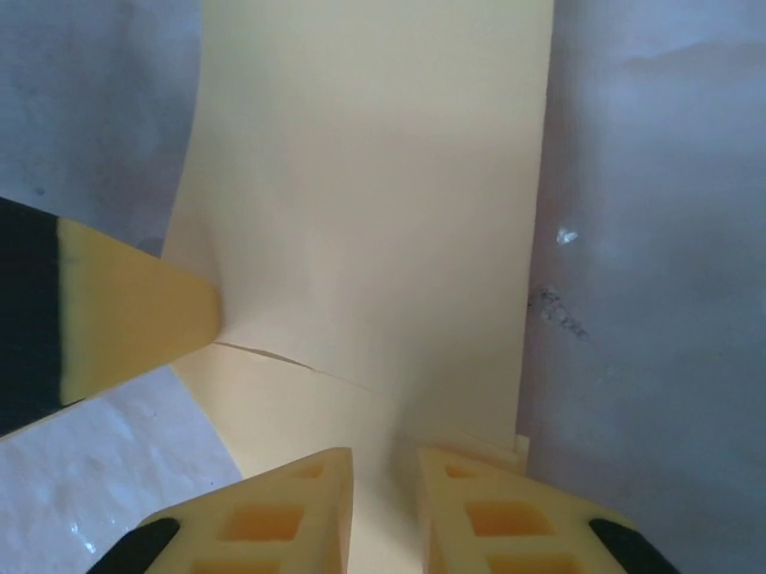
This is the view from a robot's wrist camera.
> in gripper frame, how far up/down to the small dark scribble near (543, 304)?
For the arm to point straight at the small dark scribble near (543, 304), its up/down shift in the tool frame is 31 mm up.
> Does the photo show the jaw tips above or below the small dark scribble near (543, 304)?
The jaw tips appear below the small dark scribble near (543, 304) in the photo.
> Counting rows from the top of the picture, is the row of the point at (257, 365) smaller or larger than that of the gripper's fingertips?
The row number is smaller for the point at (257, 365).
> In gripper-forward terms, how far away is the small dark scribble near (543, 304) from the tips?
Depth-wise, along the approach, the small dark scribble near (543, 304) lies in front of the fingers by 11 mm.
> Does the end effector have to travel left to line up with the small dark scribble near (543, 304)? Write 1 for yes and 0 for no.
0
